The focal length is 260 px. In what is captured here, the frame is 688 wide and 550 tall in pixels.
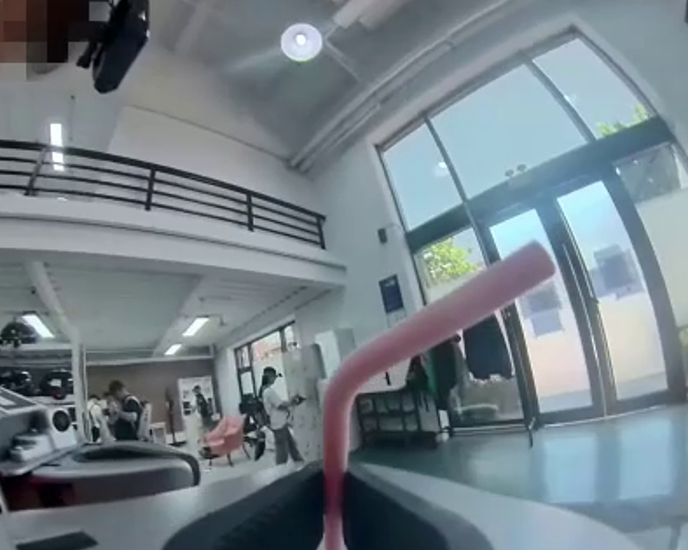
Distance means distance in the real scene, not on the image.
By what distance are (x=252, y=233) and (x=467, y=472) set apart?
3.27 meters

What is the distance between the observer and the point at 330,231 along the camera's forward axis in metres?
4.32

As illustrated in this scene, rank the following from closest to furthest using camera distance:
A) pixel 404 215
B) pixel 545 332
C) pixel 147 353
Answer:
pixel 545 332 < pixel 404 215 < pixel 147 353

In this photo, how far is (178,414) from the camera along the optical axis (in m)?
5.31

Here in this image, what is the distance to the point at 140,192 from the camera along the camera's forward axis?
8.295 ft

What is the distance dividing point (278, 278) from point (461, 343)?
7.702 ft

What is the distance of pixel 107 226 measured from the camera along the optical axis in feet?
6.59

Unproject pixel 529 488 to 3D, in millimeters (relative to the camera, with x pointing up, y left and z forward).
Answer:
(-1255, -1190, 1105)

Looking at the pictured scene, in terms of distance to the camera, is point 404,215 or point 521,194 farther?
point 404,215

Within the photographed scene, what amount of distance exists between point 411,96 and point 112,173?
3.99 metres

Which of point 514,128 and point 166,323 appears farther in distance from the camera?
point 166,323

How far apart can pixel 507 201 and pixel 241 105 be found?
422.4 cm

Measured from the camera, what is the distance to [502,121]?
3.05m

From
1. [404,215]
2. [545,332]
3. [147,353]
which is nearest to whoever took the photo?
[545,332]

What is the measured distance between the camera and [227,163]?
359.5 cm

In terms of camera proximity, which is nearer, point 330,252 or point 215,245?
point 215,245

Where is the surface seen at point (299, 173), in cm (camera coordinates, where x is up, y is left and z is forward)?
(181.8, 77.6, 465.7)

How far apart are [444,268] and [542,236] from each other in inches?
48.21

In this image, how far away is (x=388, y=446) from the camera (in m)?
2.76

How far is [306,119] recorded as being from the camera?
480.7cm

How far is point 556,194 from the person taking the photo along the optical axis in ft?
8.18

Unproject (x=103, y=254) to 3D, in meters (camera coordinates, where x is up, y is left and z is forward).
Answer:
(0.287, 2.166, 1.927)

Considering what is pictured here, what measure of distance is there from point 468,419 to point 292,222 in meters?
3.62
